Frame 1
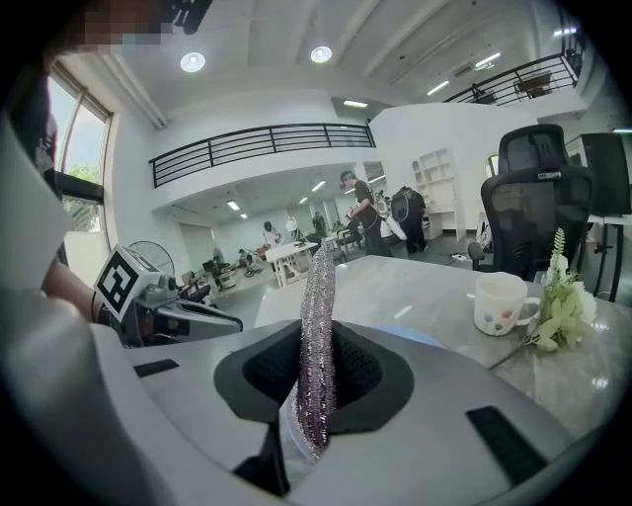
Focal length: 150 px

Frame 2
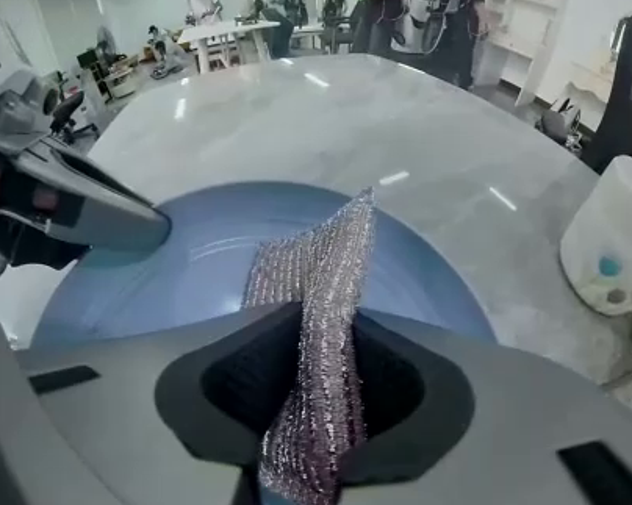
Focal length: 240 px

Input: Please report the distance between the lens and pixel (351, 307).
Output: 10 cm
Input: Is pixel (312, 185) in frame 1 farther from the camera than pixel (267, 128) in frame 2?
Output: yes
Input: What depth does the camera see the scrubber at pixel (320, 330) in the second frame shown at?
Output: 9 cm
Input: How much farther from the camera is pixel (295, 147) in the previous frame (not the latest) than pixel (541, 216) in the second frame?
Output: 311 cm
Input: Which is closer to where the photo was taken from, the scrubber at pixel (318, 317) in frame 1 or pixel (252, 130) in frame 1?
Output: the scrubber at pixel (318, 317) in frame 1
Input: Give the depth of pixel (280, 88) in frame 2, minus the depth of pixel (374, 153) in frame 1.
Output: -353 cm
